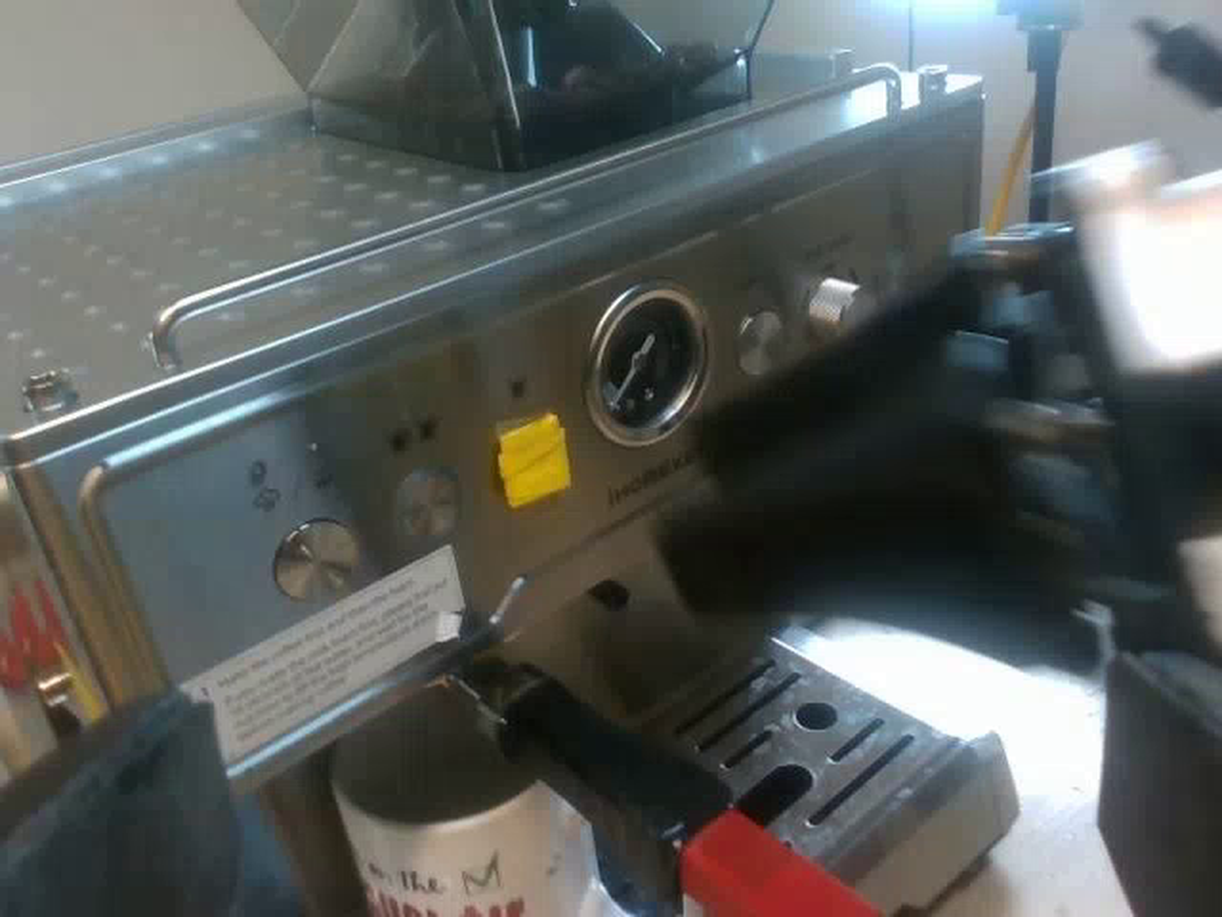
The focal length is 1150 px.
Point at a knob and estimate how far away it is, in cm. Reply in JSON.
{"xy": [319, 554], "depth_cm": 25.8}
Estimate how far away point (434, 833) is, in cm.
35.3
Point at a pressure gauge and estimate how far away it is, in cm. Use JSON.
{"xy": [646, 373], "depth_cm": 31.4}
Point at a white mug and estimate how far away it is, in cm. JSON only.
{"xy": [455, 835], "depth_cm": 35.4}
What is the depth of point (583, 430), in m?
0.30
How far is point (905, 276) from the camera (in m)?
0.37
